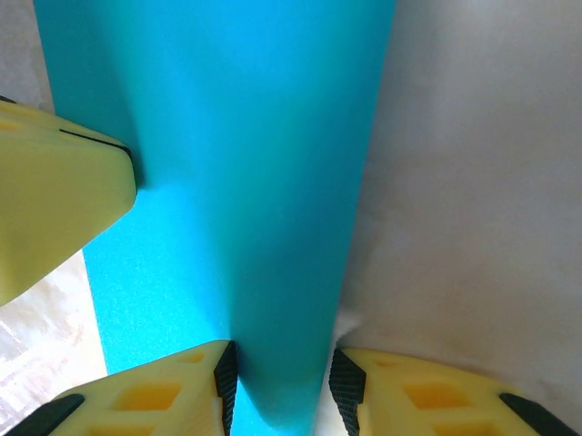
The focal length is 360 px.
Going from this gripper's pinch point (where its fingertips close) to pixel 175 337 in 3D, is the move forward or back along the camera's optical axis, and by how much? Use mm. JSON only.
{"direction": "forward", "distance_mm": 21}

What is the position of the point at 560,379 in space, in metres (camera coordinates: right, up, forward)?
(0.050, -0.029, 0.066)

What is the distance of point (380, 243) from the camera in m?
0.07

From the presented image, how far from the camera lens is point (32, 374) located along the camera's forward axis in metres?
0.20

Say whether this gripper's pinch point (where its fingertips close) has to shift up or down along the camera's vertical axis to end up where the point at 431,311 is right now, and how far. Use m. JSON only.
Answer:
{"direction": "up", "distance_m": 0.017}

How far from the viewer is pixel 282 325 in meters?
0.09

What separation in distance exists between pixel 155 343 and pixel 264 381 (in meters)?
0.04

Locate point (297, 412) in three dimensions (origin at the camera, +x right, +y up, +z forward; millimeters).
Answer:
(2, -54, 100)

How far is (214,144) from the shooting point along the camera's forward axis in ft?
0.26

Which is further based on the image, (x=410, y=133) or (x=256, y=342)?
(x=256, y=342)

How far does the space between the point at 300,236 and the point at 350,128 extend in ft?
0.08

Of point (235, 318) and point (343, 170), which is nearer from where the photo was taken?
point (343, 170)

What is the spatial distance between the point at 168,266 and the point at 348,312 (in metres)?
0.05

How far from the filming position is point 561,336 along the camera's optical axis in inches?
2.47

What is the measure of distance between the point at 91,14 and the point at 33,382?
209 millimetres

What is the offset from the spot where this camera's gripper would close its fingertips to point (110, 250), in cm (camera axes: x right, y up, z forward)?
(-5.8, 2.6, 2.0)

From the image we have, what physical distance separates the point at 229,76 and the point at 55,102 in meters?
0.06

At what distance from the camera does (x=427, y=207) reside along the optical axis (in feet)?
0.21

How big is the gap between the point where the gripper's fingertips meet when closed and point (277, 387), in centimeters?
1.4

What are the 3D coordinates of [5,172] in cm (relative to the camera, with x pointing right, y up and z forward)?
(-4.9, 0.9, 6.1)

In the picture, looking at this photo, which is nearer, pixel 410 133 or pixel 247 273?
pixel 410 133

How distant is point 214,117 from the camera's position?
0.249 ft

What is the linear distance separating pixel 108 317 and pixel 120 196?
6.3 centimetres

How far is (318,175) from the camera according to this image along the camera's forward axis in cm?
7.0

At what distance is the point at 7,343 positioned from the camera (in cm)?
19.4
